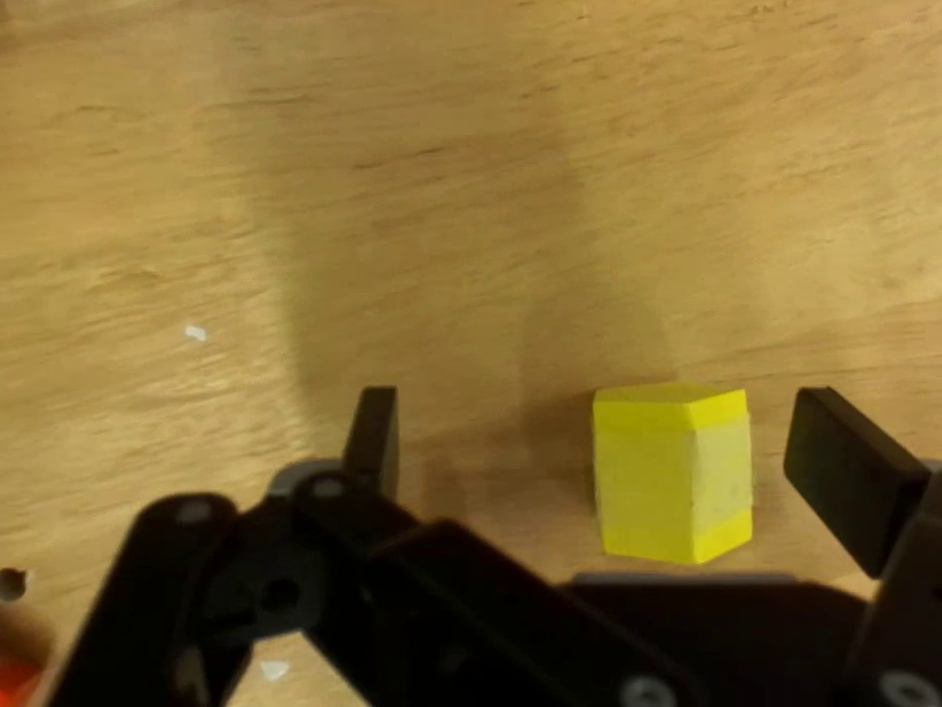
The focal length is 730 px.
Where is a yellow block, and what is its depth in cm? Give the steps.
Location: (672, 475)
Edge pixels: (594, 476), (752, 471)
Span in the image = √((752 − 594)² + (476 − 471)²) = 158 px
Actual span ≈ 4.0 cm
Depth = focal length × actual span / span in the image = 730 × 4.0 / 158 = 18.5 cm
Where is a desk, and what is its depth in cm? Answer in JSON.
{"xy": [427, 141], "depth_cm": 20.0}
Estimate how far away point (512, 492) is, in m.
0.211
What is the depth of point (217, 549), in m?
0.098
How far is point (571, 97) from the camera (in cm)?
20.3
